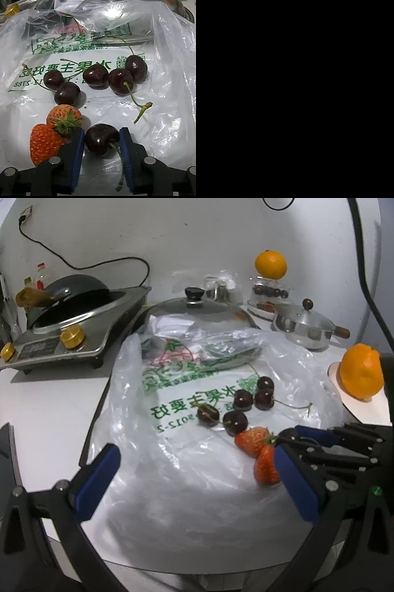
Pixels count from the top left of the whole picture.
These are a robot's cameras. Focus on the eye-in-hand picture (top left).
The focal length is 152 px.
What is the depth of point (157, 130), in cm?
12.5
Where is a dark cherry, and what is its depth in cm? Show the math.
Position in the image: (101, 138)
Edges: (88, 150), (112, 126)
Apparent span = √((112 - 88)² + (150 - 126)²) = 34 px
True span ≈ 2.7 cm
Depth = focal length × true span / apparent span = 152 × 2.7 / 34 = 12.1 cm
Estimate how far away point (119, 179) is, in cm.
10.7
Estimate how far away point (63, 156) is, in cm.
8.3
